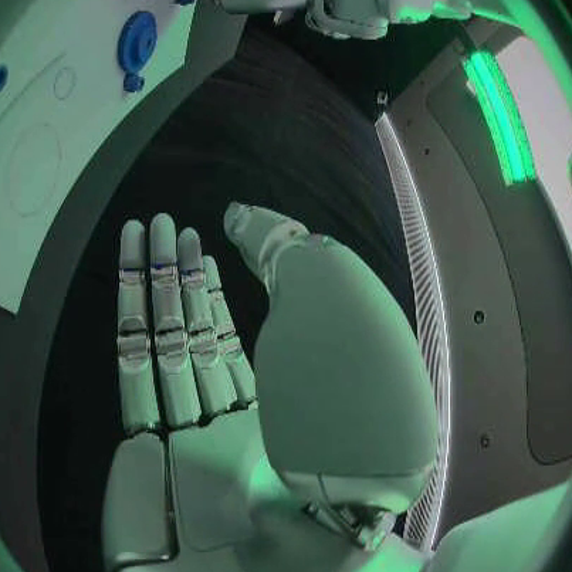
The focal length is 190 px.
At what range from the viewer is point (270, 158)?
73.7 centimetres

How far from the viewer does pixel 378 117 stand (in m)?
2.053

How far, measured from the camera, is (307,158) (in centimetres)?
88.3

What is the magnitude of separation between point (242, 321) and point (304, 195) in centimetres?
52.2

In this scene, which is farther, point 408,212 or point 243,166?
point 408,212

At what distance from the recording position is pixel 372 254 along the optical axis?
3.188ft

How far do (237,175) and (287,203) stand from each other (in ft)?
0.668

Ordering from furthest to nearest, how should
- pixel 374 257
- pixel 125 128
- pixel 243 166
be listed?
pixel 374 257
pixel 243 166
pixel 125 128

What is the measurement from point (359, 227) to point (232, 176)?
679 mm

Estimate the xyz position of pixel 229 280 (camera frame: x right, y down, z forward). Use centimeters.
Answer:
(-15.1, -1.3, 49.9)

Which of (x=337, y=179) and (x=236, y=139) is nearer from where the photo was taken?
(x=236, y=139)

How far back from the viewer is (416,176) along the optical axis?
57.72 inches

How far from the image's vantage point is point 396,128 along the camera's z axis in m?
1.778

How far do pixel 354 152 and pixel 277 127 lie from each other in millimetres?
704

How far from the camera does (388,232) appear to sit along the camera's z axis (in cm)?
118.3

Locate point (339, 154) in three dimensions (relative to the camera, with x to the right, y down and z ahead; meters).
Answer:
(0.357, -0.677, 1.113)

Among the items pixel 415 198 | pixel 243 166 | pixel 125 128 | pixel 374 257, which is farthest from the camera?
pixel 415 198

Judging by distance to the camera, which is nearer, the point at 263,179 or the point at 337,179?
the point at 263,179

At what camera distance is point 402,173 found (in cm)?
158.3

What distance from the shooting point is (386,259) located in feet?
3.498

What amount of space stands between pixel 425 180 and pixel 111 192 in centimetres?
200.7

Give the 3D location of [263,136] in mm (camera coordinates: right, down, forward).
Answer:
(-90, -534, 760)

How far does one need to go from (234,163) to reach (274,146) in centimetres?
24.6
